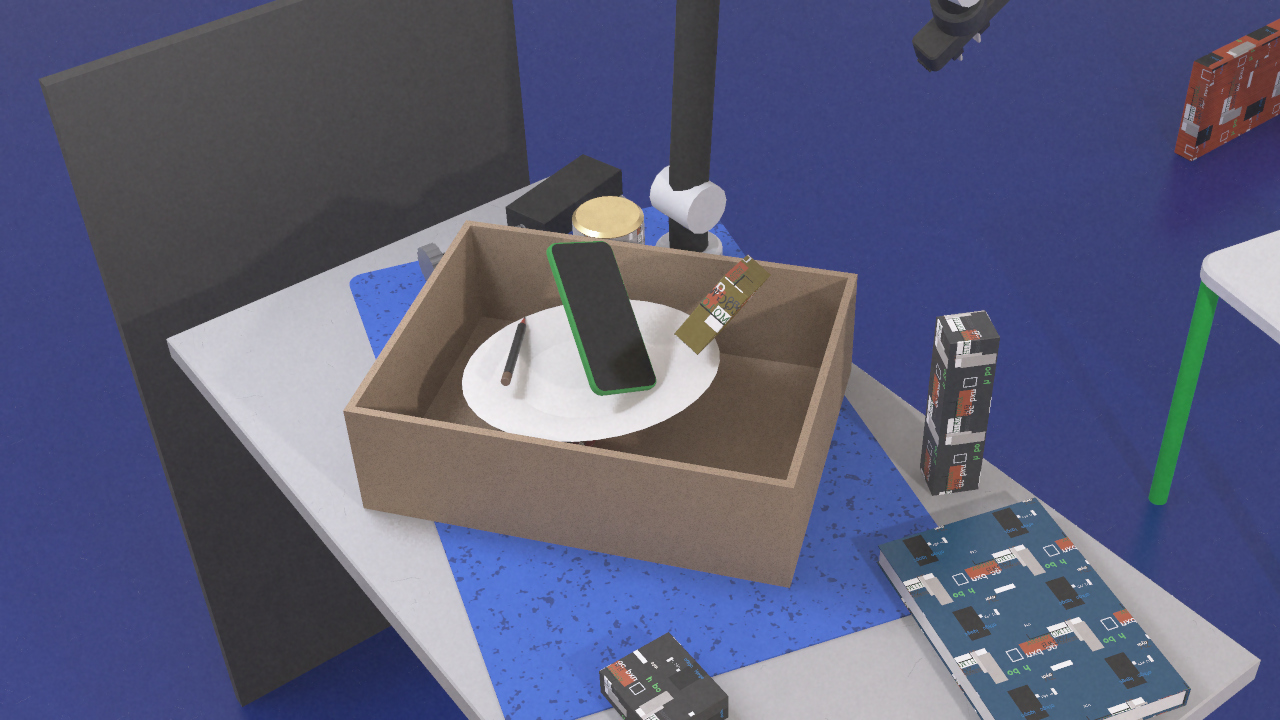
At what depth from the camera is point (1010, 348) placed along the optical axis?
276.0 centimetres

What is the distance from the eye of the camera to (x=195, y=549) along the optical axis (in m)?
2.004

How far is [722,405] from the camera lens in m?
1.519

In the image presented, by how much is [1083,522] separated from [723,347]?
3.543 ft

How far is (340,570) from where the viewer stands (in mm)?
2188

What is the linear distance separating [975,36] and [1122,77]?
180.9 cm

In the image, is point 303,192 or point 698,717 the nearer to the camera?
point 698,717

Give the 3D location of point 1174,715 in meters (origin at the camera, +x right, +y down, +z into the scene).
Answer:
(0.421, 0.280, 1.223)

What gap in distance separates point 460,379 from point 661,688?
0.461 metres

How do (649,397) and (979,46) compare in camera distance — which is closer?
(649,397)

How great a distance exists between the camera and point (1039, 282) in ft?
9.531

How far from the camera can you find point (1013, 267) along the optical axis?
2944mm

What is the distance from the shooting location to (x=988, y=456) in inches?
100.33

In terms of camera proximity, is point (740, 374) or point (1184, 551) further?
point (1184, 551)

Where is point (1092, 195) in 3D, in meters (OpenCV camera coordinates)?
(0.910, -0.331, 3.120)

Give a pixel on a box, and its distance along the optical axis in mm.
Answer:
[722, 304], 1394 mm

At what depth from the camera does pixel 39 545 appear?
246.9 centimetres

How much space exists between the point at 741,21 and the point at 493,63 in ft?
6.385
